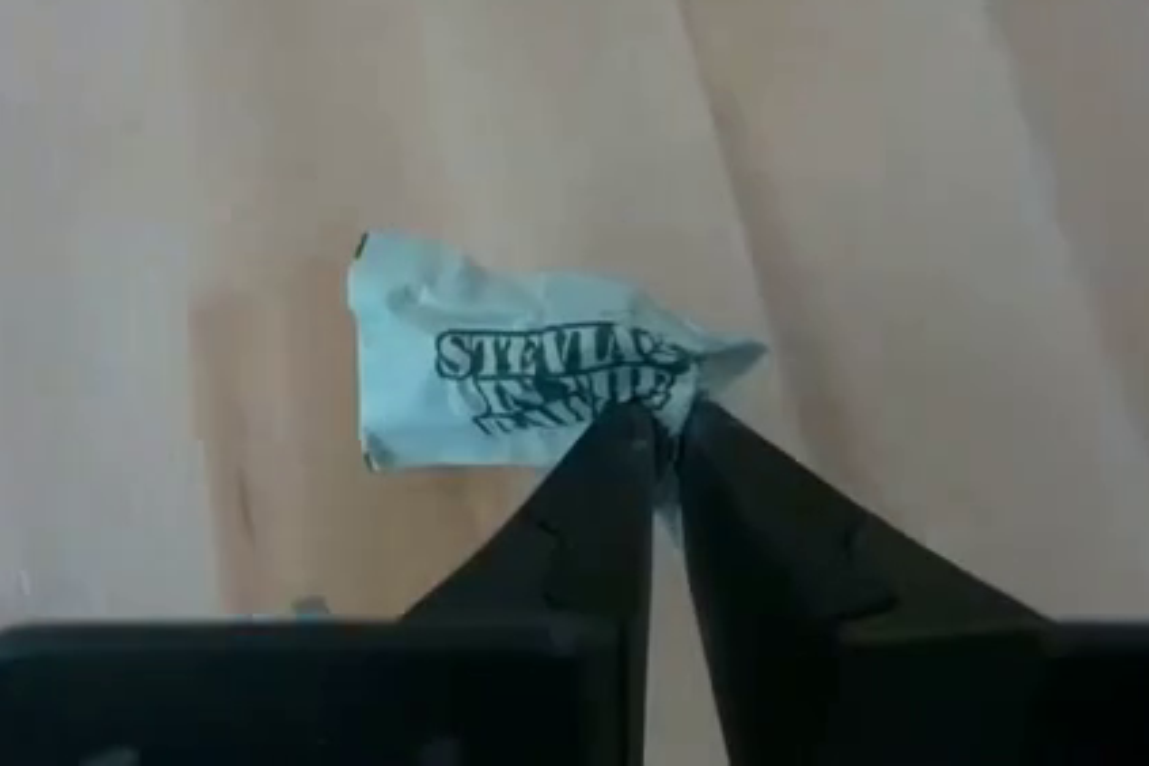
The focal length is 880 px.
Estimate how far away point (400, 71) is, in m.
0.142
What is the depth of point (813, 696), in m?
0.059
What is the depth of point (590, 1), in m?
0.143
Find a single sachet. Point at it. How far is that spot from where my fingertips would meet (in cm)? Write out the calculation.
Where the fingertips would meet: pixel (667, 439), depth: about 11.0 cm
Single sachet: pixel (528, 365), depth: about 11.1 cm
Forward = object depth - fingertip depth = 11.1 - 11.0 = 0.1 cm
Right of the fingertips: about -1.7 cm
Down from the fingertips: about -0.9 cm
Total distance = sqrt(forward^2 + right^2 + down^2) = sqrt(0.1^2 + (-1.7)^2 + (-0.9)^2) = 1.9 cm
